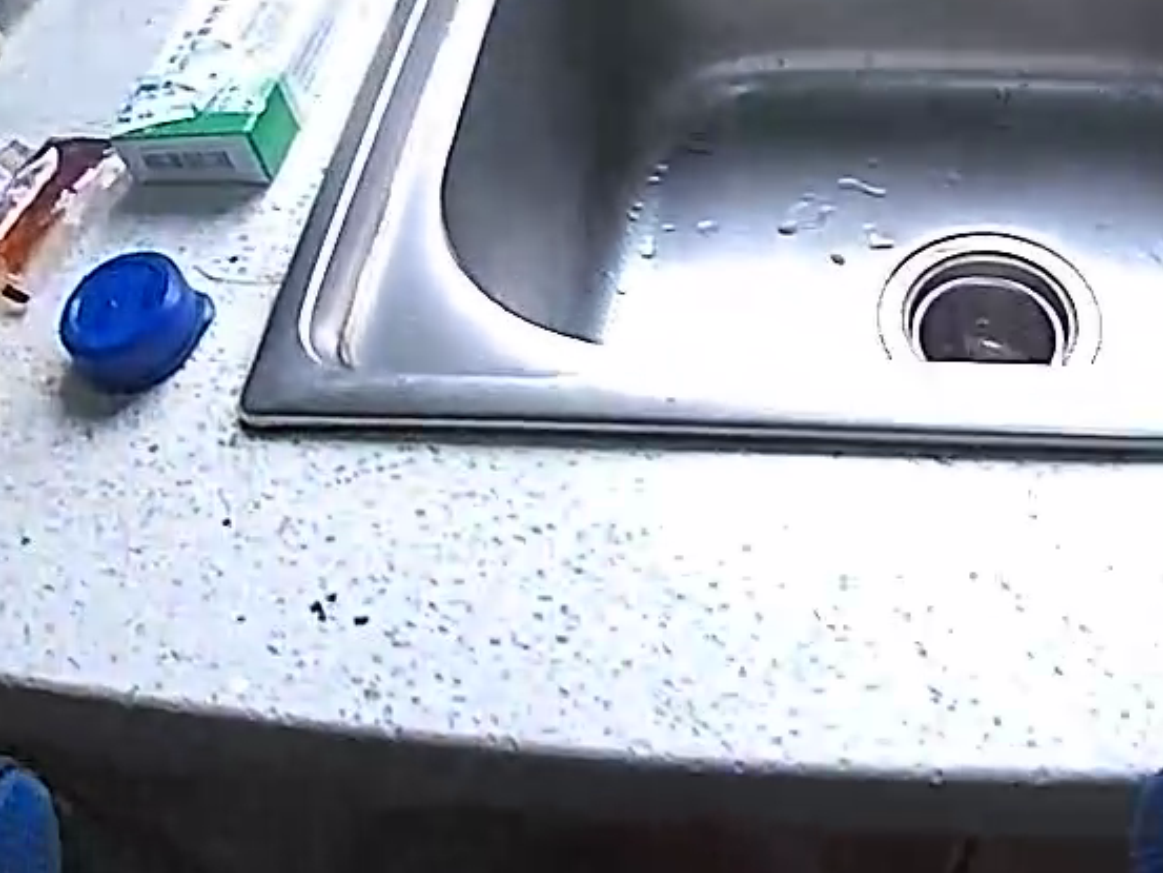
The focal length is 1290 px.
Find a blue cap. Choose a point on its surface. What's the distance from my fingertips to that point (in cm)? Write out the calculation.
Where the fingertips would meet: at (610, 745), depth ≈ 12.9 cm
Blue cap: at (129, 331), depth ≈ 36.0 cm
Ahead = object depth - fingertip depth = 36.0 - 12.9 = 23.1 cm
Right of the fingertips ≈ -13.9 cm
Down from the fingertips ≈ -5.4 cm
Straight-line distance = sqrt(ahead^2 + right^2 + down^2) = sqrt(23.1^2 + (-13.9)^2 + (-5.4)^2) = 27.5 cm
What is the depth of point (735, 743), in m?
0.278
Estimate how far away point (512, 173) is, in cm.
48.2
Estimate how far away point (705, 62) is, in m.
0.661
